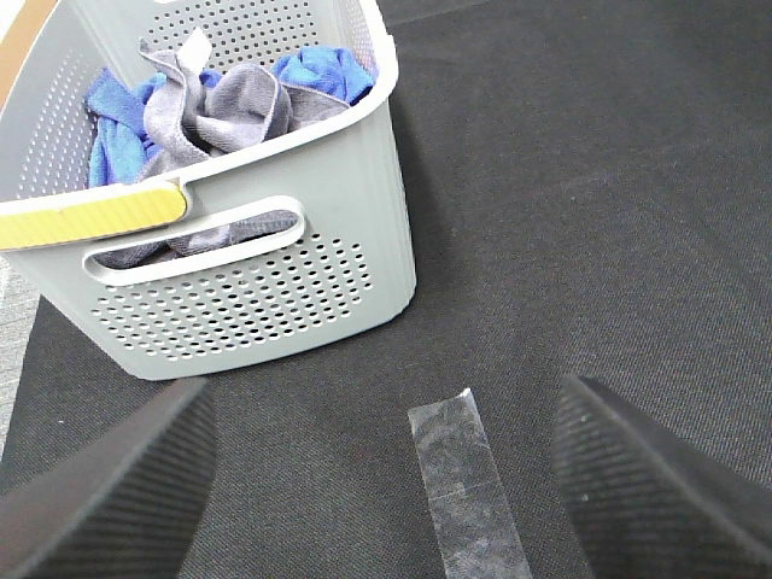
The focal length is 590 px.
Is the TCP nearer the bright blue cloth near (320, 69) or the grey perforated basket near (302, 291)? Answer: grey perforated basket
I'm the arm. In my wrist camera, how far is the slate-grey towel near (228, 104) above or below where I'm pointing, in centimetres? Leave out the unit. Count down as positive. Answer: -2.1
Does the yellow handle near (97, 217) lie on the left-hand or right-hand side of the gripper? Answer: left
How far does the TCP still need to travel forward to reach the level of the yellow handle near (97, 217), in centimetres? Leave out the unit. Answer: 18.0
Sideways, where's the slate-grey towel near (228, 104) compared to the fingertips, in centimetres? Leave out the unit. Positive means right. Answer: -12.0
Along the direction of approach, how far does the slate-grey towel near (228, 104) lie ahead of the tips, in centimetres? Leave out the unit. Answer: 40.0
